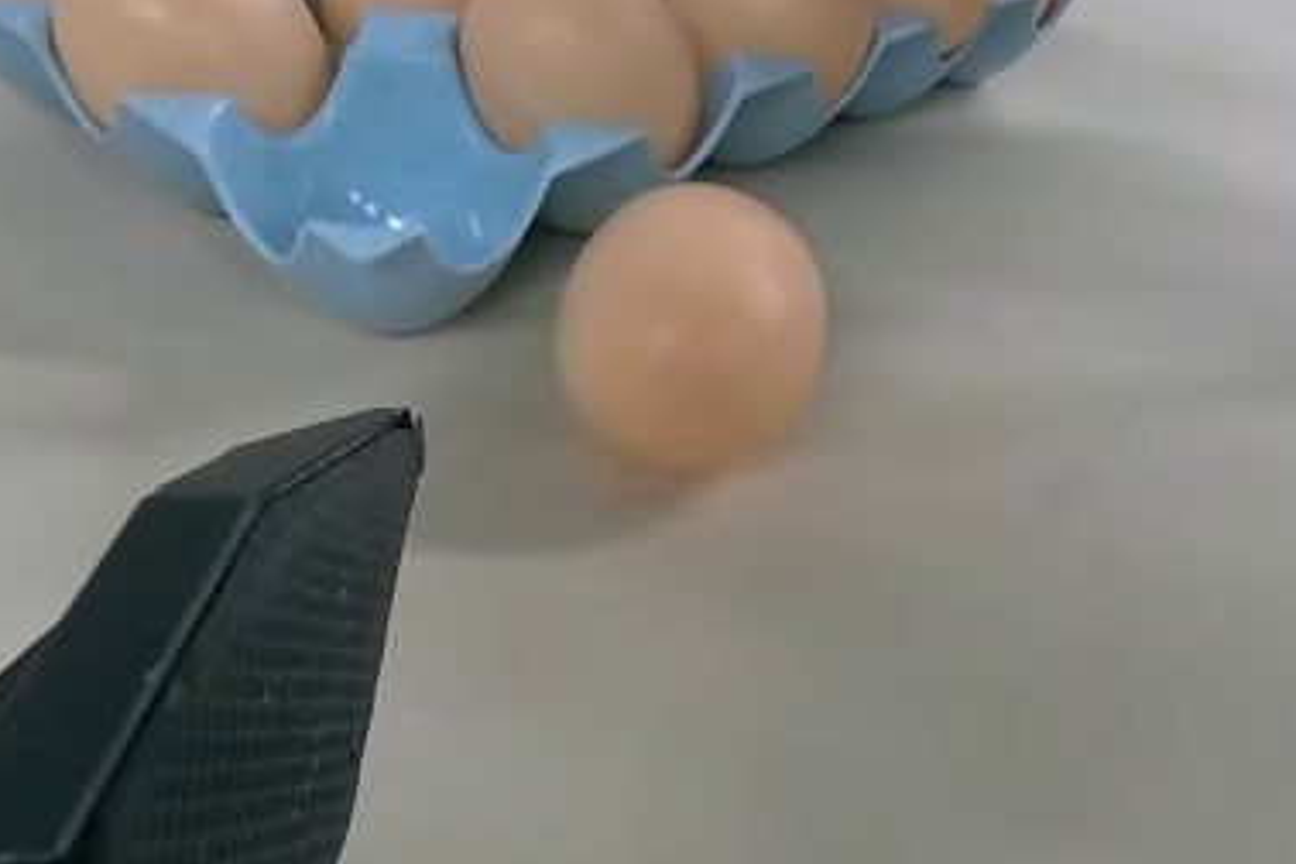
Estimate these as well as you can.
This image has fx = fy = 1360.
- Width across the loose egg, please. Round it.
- 4 centimeters.
